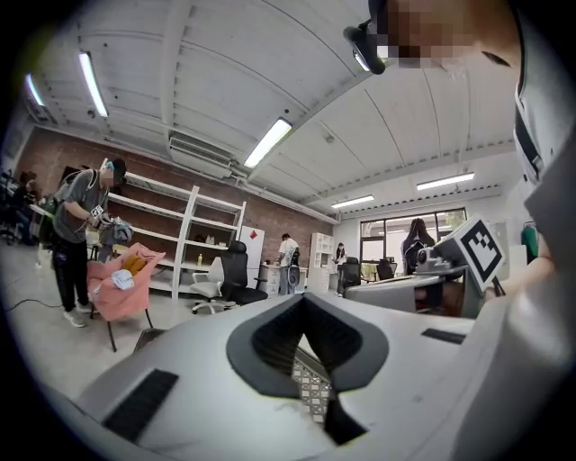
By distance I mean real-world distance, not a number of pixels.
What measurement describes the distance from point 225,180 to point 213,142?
910 millimetres

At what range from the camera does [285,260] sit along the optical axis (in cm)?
274.7

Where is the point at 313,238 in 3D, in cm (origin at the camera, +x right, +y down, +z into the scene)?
(56.2, 30.3, 414.3)

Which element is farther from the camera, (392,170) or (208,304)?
(392,170)

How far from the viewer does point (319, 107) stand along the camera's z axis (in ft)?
4.32

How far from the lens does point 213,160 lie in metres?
2.12

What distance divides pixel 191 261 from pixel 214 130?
2.28m

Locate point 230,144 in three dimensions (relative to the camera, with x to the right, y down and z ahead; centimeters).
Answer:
(-116.3, -151.2, 207.9)

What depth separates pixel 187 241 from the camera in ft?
5.89

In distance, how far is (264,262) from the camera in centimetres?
296.6

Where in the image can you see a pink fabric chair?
(121,278)

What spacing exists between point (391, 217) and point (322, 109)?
3365 millimetres

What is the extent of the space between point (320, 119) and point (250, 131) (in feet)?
3.59

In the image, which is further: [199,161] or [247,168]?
[247,168]

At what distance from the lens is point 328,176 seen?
283.5 centimetres

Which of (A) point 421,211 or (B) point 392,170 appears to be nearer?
(B) point 392,170

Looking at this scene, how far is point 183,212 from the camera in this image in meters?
2.15

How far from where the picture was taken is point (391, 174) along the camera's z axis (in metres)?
2.08
